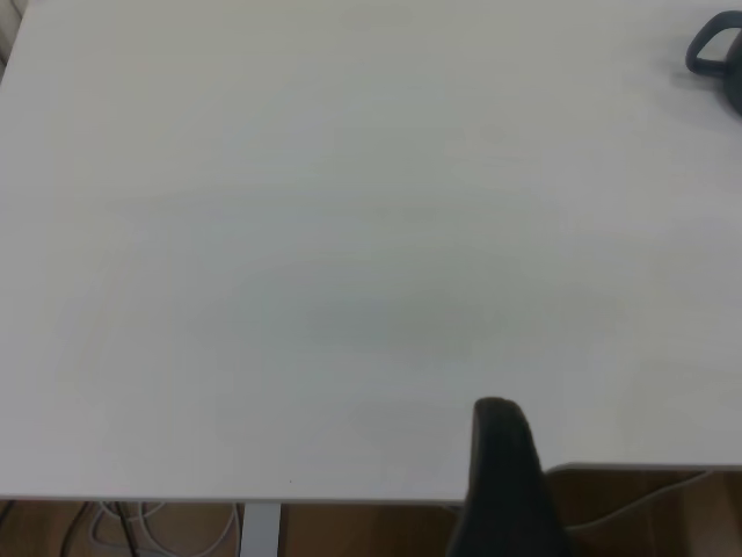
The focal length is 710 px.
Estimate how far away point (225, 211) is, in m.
0.540
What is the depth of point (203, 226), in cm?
53.4
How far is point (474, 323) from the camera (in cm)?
49.7
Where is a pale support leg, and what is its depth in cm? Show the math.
Location: (261, 522)
Endpoints: (243, 529), (279, 531)
Size in the image = √((279 − 243)² + (531 − 529)²) = 36 px
True size ≈ 6.2 cm
Distance from the camera = focal length × true size ÷ size in the image = 710 × 6.2 ÷ 36 = 122.3 cm
